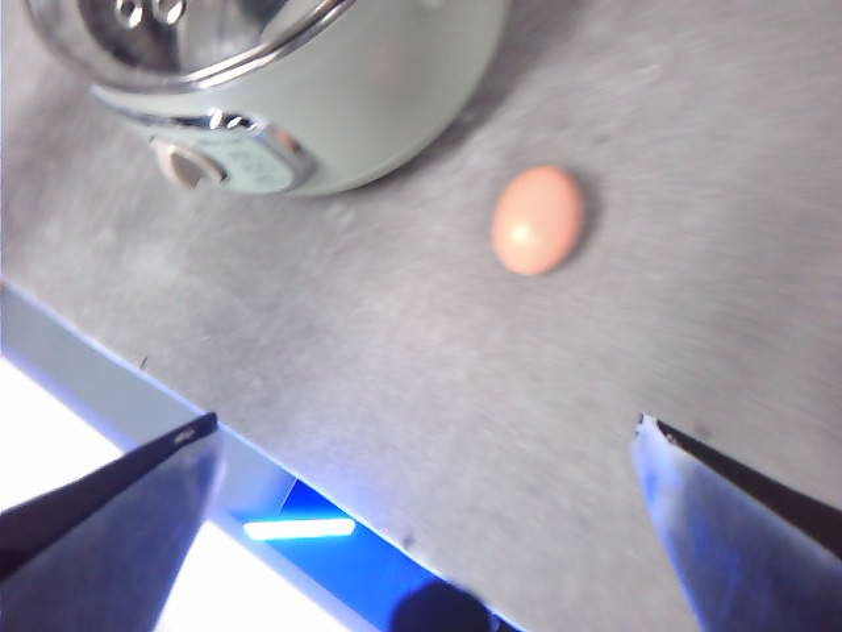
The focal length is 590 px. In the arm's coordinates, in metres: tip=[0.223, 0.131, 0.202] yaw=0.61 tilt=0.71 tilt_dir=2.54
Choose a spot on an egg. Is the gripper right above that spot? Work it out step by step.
Egg: pixel (540, 216)
Going straight down, the gripper lands at: (533, 463)
Offset right in the picture ≈ 0.012 m
Offset up in the picture ≈ 0.120 m
Picture right, in the arm's axes = (cos(yaw), sin(yaw)) = (cos(0.61), sin(0.61)) = (0.820, 0.573)
Picture up, in the arm's axes = (-sin(yaw), cos(yaw)) = (-0.573, 0.820)
Move = offset right · picture right + offset up · picture up = 0.012 · (0.820, 0.573) + 0.120 · (-0.573, 0.820) = (-0.059, 0.105) m
Goal = tip + move = (0.223, 0.131) + (-0.059, 0.105) = (0.164, 0.236) m
Length of the move = √((-0.059)² + 0.105²) = 0.120 m
Lined up (within 0.02 m)? 0.120 ≥ 0.02, so no
